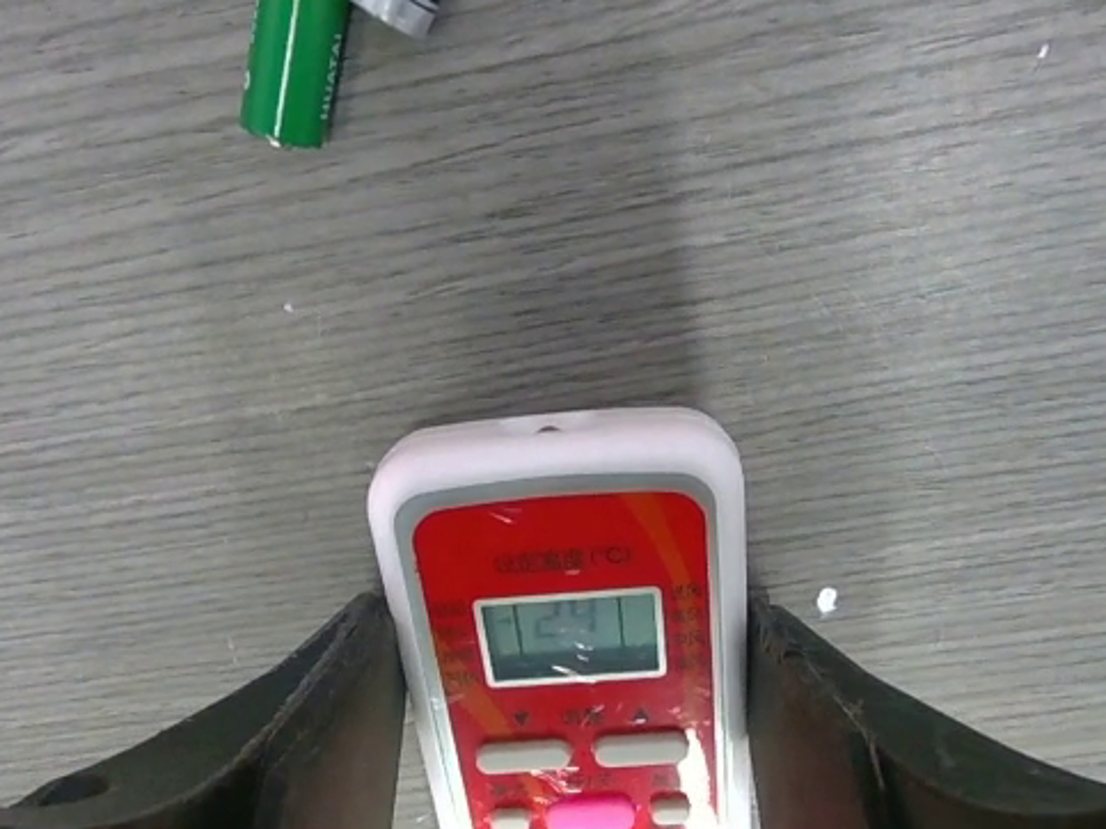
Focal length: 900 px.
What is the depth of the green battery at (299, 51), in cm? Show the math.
Physical size ≈ 1.0 cm
Edge pixels: (252, 44), (340, 57)
Apparent size = √((340 - 252)² + (57 - 44)²) = 89 px
Distance from the camera = focal length × physical size / apparent size = 900 × 1.0 / 89 = 10.1 cm
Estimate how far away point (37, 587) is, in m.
0.149
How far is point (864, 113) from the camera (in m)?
0.116
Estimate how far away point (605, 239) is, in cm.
12.4
